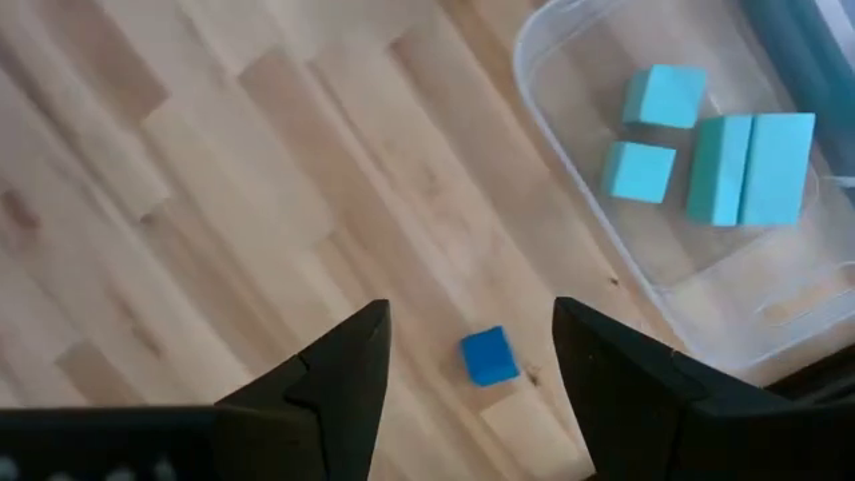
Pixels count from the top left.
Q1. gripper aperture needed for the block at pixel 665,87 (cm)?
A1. about 4.0 cm

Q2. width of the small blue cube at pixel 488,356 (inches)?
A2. about 1.3 in

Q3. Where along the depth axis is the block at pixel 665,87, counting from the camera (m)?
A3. about 0.231 m

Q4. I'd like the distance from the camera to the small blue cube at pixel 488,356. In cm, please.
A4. about 29.6 cm

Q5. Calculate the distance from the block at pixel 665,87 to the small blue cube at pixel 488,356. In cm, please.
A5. about 19.5 cm

